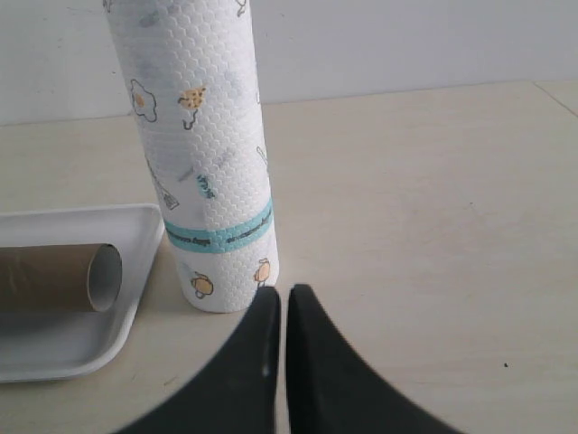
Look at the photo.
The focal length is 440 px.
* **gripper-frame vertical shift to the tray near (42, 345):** down by 14.9 centimetres
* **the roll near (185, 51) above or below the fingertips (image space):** above
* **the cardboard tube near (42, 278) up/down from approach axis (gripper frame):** down by 9.5 centimetres
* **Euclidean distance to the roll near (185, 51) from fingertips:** 16.9 centimetres
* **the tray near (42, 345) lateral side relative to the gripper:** left
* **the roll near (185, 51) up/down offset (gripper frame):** up by 6.2 centimetres
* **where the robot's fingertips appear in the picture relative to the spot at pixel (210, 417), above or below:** above
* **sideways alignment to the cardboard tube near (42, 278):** left by 17.4 centimetres
